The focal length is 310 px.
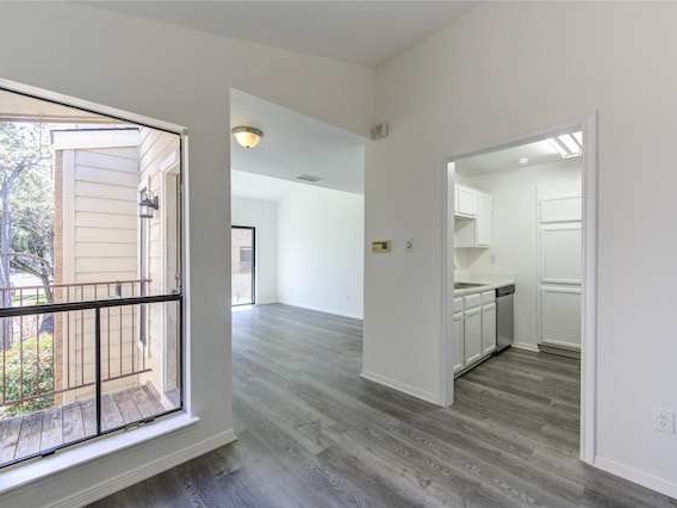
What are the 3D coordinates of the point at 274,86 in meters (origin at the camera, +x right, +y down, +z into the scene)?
(-0.50, -1.31, 2.41)

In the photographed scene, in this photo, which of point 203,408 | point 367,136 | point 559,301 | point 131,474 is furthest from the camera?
point 559,301

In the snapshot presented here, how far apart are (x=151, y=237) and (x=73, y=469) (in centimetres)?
136

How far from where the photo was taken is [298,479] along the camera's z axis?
1.80m

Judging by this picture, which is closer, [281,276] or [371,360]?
[371,360]

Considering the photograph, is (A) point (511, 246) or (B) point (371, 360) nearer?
(B) point (371, 360)

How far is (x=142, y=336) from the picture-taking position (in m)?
2.11

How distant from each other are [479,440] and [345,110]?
292 centimetres

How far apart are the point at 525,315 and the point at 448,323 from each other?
236cm

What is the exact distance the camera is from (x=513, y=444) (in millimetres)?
2165

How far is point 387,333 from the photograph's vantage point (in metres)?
3.14

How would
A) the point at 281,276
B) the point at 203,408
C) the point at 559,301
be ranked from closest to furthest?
the point at 203,408 → the point at 559,301 → the point at 281,276

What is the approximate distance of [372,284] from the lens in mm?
3283

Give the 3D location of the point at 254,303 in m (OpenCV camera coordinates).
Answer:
(-2.21, 1.29, 8.02)

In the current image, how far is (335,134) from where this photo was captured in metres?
3.05

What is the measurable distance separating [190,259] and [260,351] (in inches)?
99.0

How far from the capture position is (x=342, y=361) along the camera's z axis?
3.78m

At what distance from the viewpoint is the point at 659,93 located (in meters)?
1.76

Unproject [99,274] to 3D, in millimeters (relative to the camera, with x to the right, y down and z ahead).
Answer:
(-1492, 129, 1877)

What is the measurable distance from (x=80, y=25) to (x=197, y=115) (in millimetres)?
672

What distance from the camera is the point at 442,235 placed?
269cm

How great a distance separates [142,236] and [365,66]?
261cm
